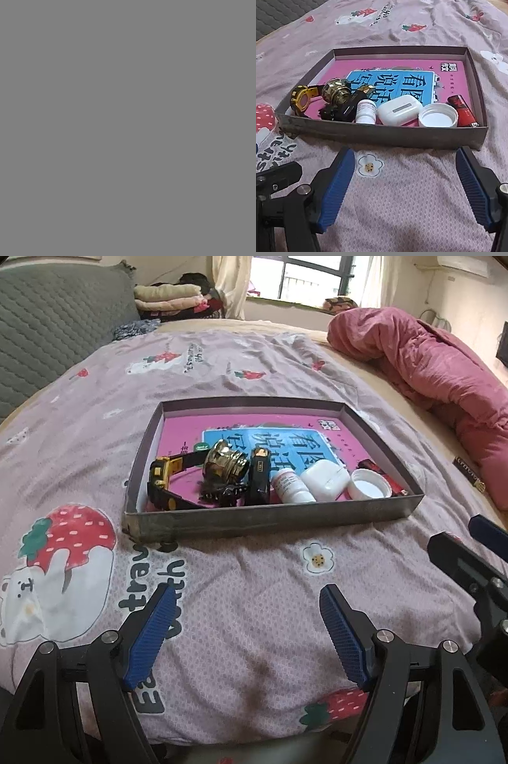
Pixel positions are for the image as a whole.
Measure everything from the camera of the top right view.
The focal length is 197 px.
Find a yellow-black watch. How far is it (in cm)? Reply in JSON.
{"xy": [302, 99], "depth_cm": 28.2}
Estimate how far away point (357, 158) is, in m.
0.238
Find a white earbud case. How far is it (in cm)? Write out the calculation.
Location: (398, 112)
Opposite edges: (380, 119), (420, 103)
Span in pixels = sqrt((420 - 380)**2 + (119 - 103)**2) = 43 px
Physical span ~ 5.8 cm
Distance = focal length * physical span / span in pixels = 197 * 5.8 / 43 = 26.6 cm
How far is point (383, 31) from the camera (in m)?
0.543
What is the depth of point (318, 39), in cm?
54.1
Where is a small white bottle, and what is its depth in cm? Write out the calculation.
Location: (366, 112)
Opposite edges: (356, 111), (376, 112)
Span in pixels = sqrt((376 - 356)**2 + (112 - 111)**2) = 20 px
Physical span ~ 2.6 cm
Distance = focal length * physical span / span in pixels = 197 * 2.6 / 20 = 25.6 cm
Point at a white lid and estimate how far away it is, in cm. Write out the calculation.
Location: (438, 117)
Opposite edges: (418, 115), (457, 115)
Span in pixels = 457 - 418 = 39 px
Physical span ~ 5.0 cm
Distance = focal length * physical span / span in pixels = 197 * 5.0 / 39 = 25.3 cm
